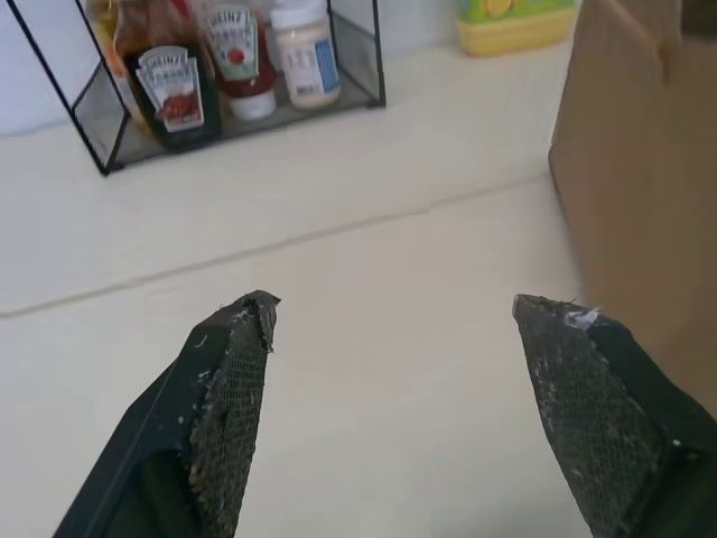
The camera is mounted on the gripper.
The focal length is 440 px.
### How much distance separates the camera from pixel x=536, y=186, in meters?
Approximately 0.326 meters

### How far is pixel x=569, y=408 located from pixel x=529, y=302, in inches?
Approximately 1.0 inches

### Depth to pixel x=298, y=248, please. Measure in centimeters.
Approximately 30.9 centimeters

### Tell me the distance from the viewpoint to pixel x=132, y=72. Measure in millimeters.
Approximately 422 millimeters

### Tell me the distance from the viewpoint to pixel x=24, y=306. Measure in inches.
Approximately 12.0 inches

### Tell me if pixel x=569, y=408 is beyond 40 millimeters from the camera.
Yes

